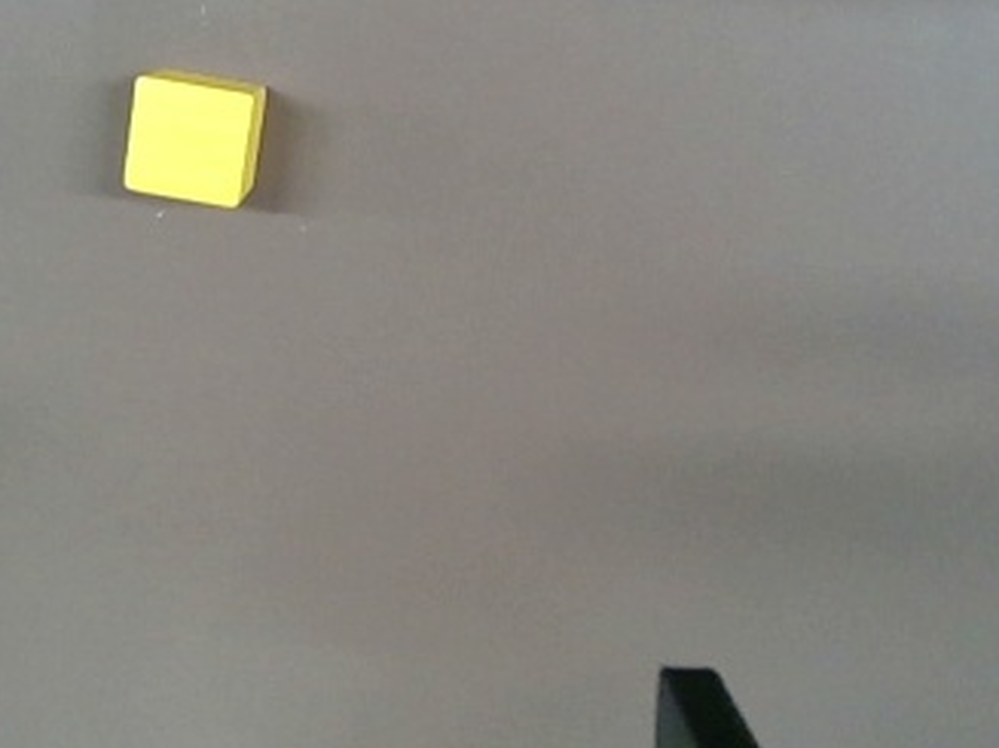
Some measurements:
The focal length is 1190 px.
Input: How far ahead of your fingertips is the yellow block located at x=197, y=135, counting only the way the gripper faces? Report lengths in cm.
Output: 34.5 centimetres.
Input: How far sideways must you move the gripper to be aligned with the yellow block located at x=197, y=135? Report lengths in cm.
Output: Left by 7.1 centimetres.
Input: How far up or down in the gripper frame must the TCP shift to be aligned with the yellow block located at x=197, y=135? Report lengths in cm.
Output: Up by 7.6 centimetres.
